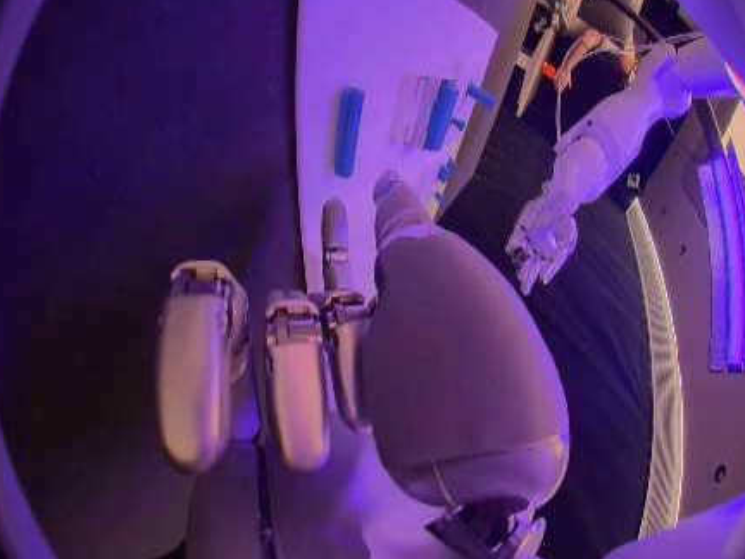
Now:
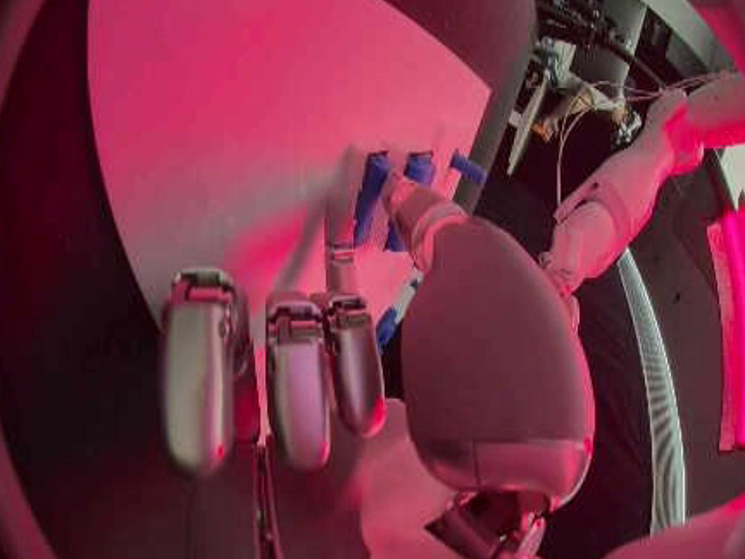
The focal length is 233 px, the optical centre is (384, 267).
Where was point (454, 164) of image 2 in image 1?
[470, 92]
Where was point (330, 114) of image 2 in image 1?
[399, 47]
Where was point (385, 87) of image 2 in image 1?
[427, 32]
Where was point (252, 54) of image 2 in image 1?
[369, 8]
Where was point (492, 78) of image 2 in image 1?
[498, 23]
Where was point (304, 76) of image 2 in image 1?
[389, 23]
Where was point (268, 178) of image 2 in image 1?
[367, 81]
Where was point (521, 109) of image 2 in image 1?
[529, 51]
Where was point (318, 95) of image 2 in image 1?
[395, 35]
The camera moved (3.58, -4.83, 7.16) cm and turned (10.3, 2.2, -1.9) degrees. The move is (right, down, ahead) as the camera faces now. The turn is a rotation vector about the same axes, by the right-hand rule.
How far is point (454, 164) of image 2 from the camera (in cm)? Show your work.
Same point in image 1: (470, 92)
Lens distortion: too large to triangulate
Depth by eye ~ 25.8 cm
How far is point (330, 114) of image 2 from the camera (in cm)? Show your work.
Same point in image 1: (399, 47)
Lens distortion: too large to triangulate
Depth by eye ~ 10.3 cm
